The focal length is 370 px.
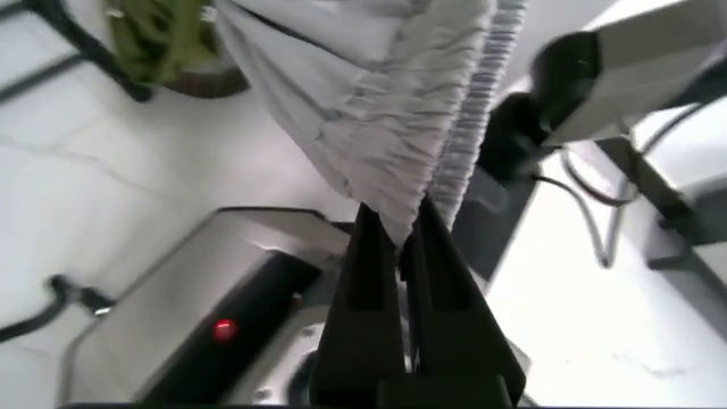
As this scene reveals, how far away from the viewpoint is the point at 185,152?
2.554ft

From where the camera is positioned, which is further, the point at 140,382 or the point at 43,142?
the point at 43,142

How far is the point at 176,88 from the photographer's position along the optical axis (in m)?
0.786

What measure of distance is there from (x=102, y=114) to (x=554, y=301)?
4.115 feet

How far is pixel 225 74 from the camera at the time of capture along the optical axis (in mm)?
763

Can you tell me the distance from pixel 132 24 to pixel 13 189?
415mm

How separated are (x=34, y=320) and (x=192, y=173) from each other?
36.1cm

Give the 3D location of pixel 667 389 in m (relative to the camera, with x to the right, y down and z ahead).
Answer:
(0.952, 0.571, 1.136)

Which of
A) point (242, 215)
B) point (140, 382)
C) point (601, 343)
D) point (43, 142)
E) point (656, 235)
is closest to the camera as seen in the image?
point (140, 382)

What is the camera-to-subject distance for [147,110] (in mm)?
770

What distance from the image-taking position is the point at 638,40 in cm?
30.8

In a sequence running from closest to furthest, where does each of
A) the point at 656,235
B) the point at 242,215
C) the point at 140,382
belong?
the point at 140,382 < the point at 242,215 < the point at 656,235

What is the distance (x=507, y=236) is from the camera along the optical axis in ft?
1.402

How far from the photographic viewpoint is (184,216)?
2.421ft

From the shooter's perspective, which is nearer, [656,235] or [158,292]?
[158,292]

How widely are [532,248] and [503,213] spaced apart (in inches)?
31.17

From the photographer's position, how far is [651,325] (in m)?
1.211

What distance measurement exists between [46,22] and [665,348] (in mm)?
1897

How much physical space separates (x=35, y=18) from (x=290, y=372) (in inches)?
35.42

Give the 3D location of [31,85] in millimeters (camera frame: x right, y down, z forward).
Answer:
(-632, -230, 691)

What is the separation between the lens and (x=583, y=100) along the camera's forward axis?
1.101ft

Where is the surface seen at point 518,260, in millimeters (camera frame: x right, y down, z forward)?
(465, 162, 1089)
